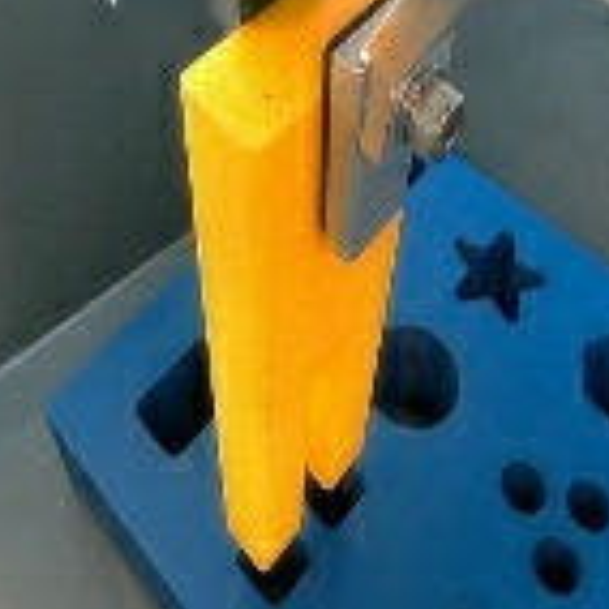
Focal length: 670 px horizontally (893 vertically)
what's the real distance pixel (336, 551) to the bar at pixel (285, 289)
They're about 13.2 cm apart.

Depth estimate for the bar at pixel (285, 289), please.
It's roughly 15.3 cm from the lens.

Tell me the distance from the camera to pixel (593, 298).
It's about 32.5 cm away.

